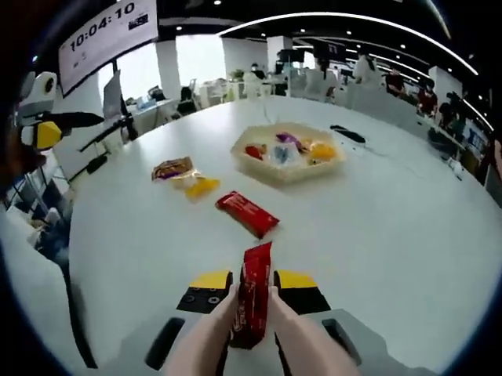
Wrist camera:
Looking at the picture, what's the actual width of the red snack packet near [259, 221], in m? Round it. approximately 0.03 metres
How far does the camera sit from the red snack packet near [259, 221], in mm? approximately 181 millimetres
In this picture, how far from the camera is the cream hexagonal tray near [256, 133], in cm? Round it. approximately 36 centimetres
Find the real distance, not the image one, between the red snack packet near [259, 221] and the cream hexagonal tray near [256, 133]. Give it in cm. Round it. approximately 24 centimetres
